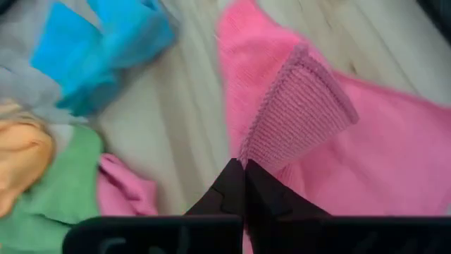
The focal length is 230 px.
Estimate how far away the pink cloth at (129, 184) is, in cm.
27.0
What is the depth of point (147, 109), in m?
0.304
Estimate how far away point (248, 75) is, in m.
0.232
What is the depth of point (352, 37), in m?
0.210
